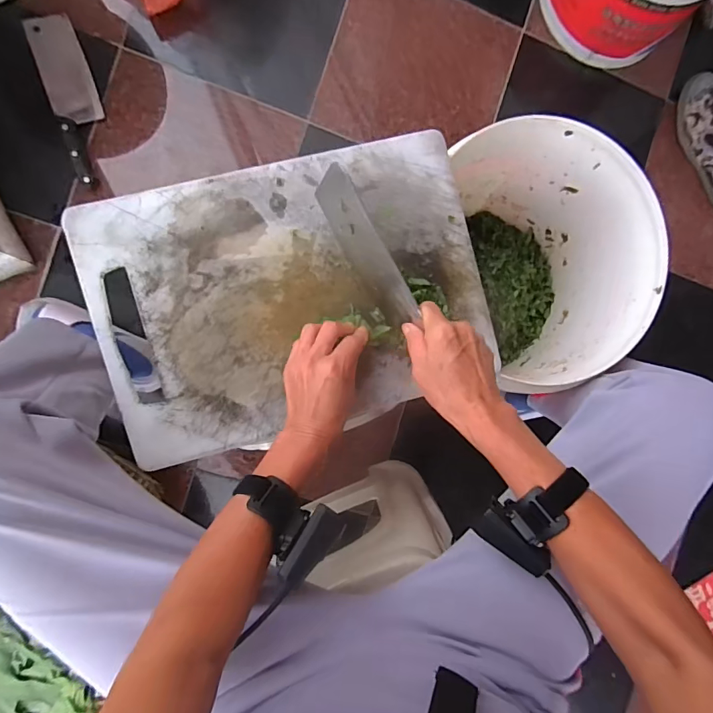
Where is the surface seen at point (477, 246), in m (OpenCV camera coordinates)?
(0.208, -0.184, 0.781)

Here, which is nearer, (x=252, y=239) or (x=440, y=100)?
(x=252, y=239)

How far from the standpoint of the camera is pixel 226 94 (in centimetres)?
82.0

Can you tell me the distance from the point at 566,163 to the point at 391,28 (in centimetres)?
46.4

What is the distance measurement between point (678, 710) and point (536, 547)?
0.131m

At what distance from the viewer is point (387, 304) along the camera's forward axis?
1.514 ft

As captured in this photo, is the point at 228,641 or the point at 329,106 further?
the point at 329,106

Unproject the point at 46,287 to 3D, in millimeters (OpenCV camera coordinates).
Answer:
(-505, -108, 819)

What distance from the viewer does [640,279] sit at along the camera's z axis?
1.864ft

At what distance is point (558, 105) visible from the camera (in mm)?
1073

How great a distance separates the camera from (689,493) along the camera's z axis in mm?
370

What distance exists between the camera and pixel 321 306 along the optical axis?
1.652 ft

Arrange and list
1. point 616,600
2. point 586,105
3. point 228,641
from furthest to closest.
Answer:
point 586,105
point 228,641
point 616,600

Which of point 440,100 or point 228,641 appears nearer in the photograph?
point 228,641

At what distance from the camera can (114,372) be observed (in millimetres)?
500

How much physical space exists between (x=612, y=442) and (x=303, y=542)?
0.960 ft

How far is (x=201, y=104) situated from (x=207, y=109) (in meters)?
0.011

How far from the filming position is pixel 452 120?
2.790 feet

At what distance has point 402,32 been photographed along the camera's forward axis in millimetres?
859

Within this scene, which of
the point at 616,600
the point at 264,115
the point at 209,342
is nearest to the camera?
the point at 616,600

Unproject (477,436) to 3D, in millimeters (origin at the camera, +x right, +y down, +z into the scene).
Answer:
(98, 65, 357)

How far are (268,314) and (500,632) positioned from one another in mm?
391

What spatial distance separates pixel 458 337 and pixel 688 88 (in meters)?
0.872
